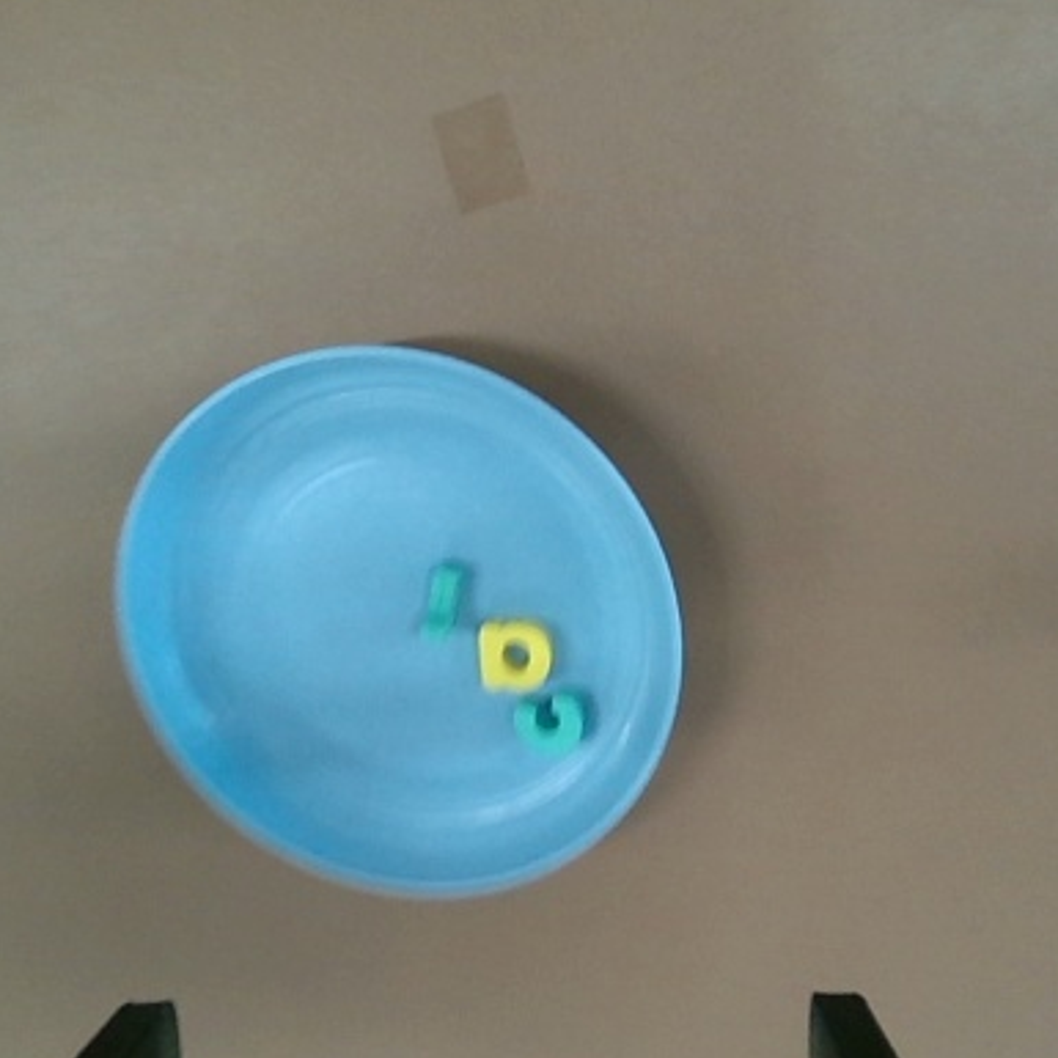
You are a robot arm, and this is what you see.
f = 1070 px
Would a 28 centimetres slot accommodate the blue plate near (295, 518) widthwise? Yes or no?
yes
